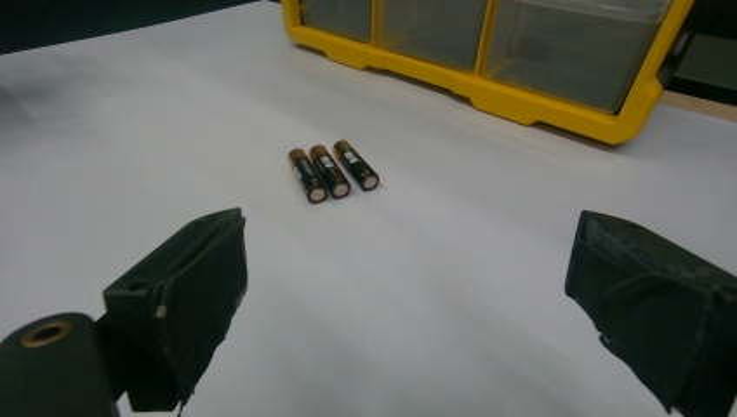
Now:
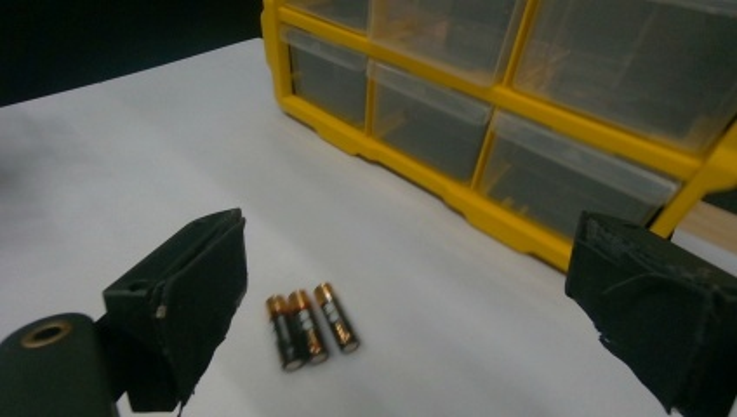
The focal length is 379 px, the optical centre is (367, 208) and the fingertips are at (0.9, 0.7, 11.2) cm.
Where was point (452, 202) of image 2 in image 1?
[458, 90]
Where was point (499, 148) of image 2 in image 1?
[500, 20]
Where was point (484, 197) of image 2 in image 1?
[488, 78]
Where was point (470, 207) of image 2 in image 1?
[475, 88]
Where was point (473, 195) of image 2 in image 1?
[478, 78]
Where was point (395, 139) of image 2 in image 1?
[401, 45]
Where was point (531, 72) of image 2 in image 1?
out of view
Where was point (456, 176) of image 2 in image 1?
[461, 67]
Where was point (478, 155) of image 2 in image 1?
[480, 35]
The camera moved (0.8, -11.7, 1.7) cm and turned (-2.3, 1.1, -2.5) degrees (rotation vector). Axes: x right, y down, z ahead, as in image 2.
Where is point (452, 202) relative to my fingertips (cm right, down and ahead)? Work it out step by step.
In image 1: (458, 90)
Lens distortion: small
Without the rotation = (458, 90) rotated by (2.3, -1.1, 2.5) degrees = (457, 78)
Shift in y = 78 - 202 = -124 px
Pixels from centre = 78 - 208 = -130 px
Depth = (focal length * move down - pixels from centre * move ahead) / shift = (379 * (-11.7) - (-130) * 1.7) / (-124) = (-4434.3 - (-221)) / (-124) = -4213.3 / (-124) = 34.0 cm
Right of the camera = (x - centre x) * depth / focal length = (452 - 367) * 34.0 / 379 = 7.6 cm
Down from the camera = (y - centre y) * depth / focal length = (202 - 208) * 34.0 / 379 = -0.5 cm
From the fingertips = (right, down, depth) - fingertips = (7.6, -0.5, 34.0) - (0.9, 0.7, 11.2) = (6.7, -1.2, 22.8) cm
Between the fingers? no
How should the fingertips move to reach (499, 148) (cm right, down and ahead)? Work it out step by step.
In image 1: (500, 20)
Lens distortion: small
Without the rotation = (500, 20) rotated by (2.3, -1.1, 2.5) degrees = (503, 8)
Shift in y = 8 - 148 = -140 px
Pixels from centre = 8 - 208 = -200 px
Depth = (focal length * move down - pixels from centre * move ahead) / shift = (379 * (-11.7) - (-200) * 1.7) / (-140) = (-4434.3 - (-340)) / (-140) = -4094.3 / (-140) = 29.2 cm
Right of the camera = (x - centre x) * depth / focal length = (499 - 367) * 29.2 / 379 = 10.2 cm
Down from the camera = (y - centre y) * depth / focal length = (148 - 208) * 29.2 / 379 = -4.6 cm
From the fingertips = (right, down, depth) - fingertips = (10.2, -4.6, 29.2) - (0.9, 0.7, 11.2) = (9.3, -5.3, 18.0) cm
Between the fingers? no
